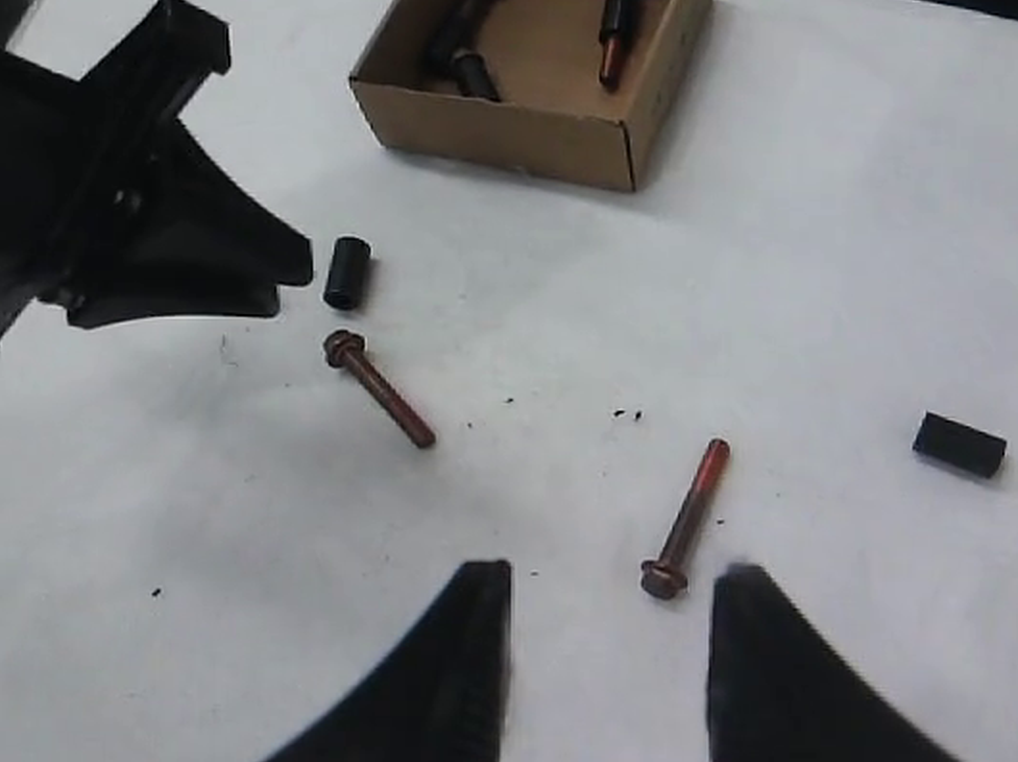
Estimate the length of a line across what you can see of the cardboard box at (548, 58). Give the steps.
True span ≈ 16.4 cm
Edges: (374, 31), (682, 80)
Span in the image = √((682 − 374)² + (80 − 31)²) = 312 px
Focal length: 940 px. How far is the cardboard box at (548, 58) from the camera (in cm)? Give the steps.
Depth = focal length × true span / span in the image = 940 × 16.4 / 312 = 49.4 cm
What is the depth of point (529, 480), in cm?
42.2
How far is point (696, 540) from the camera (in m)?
0.401
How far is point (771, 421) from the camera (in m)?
0.423
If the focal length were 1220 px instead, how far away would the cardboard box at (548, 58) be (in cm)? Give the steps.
Depth = focal length × true span / span in the image = 1220 × 16.4 / 312 = 64.1 cm
